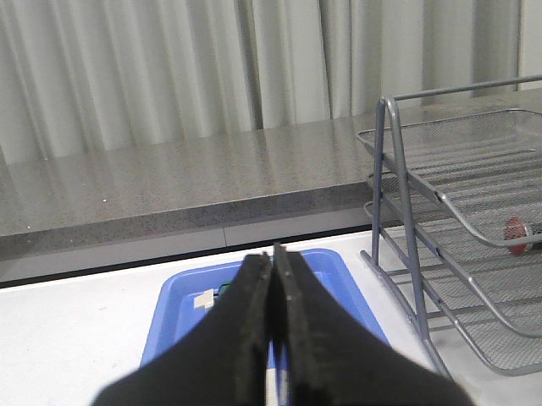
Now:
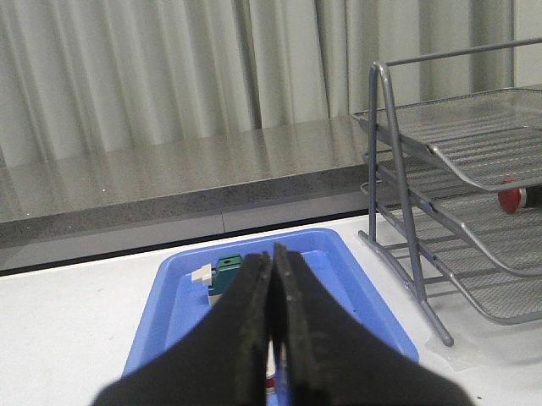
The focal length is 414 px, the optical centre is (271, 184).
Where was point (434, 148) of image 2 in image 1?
[443, 196]
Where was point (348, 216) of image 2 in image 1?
[350, 231]
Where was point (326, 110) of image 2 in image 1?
[328, 110]
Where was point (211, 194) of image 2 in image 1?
[213, 209]
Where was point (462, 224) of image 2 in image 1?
[469, 278]
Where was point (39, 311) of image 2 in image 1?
[41, 331]
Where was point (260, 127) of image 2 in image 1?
[261, 127]
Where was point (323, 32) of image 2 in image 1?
[326, 31]
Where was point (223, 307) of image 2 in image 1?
on the gripper
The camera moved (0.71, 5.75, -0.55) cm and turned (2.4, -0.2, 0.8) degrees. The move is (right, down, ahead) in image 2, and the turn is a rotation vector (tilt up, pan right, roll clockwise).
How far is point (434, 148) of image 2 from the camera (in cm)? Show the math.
In image 1: (443, 196)
Lens distortion: small
With the camera's turn undone = (443, 196) rotated by (-2.4, 0.2, -0.8) degrees = (445, 211)
Shift in y = 211 - 148 = 63 px
Pixels from centre = 211 - 184 = 27 px
Depth = (focal length * move down - pixels from centre * move ahead) / shift = (414 * 5.75 - 27 * (-0.55)) / 63 = (2380.5 - (-14.85)) / 63 = 2395.35 / 63 = 38.0 cm
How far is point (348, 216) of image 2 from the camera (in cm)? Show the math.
In image 1: (350, 231)
Lens distortion: small
With the camera's turn undone = (350, 231) rotated by (-2.4, 0.2, -0.8) degrees = (353, 248)
Shift in y = 248 - 216 = 32 px
Pixels from centre = 248 - 184 = 64 px
Depth = (focal length * move down - pixels from centre * move ahead) / shift = (414 * 5.75 - 64 * (-0.55)) / 32 = (2380.5 - (-35.2)) / 32 = 2415.7 / 32 = 75.5 cm
